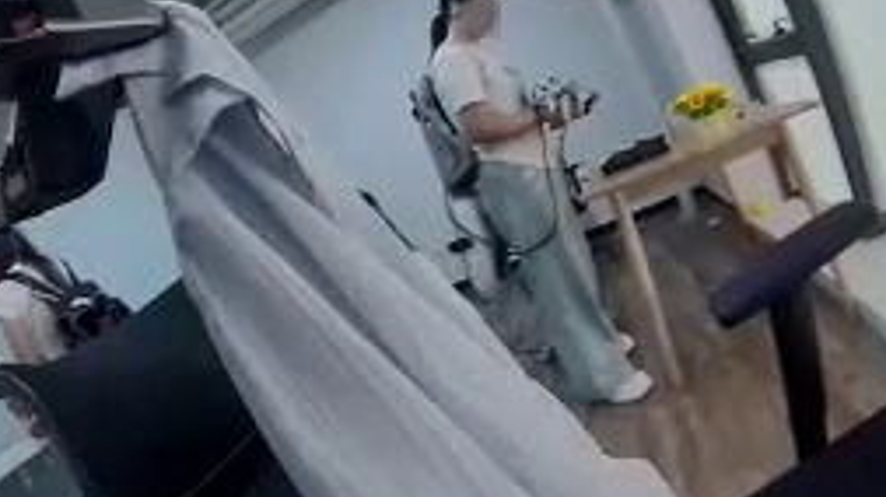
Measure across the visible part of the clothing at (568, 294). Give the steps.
Real size ~ 84.0 cm
Endpoints: (508, 167), (611, 385)
Apparent size = sqrt((611 - 508)**2 + (385 - 167)**2) = 241 px
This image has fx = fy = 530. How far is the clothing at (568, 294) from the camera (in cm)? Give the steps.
Distance = focal length * real size / apparent size = 530 * 84.0 / 241 = 184.7 cm
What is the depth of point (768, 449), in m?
1.21
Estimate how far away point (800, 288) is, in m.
0.57
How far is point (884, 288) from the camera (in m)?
1.42
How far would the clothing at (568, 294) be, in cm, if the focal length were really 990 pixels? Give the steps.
Distance = focal length * real size / apparent size = 990 * 84.0 / 241 = 345.1 cm
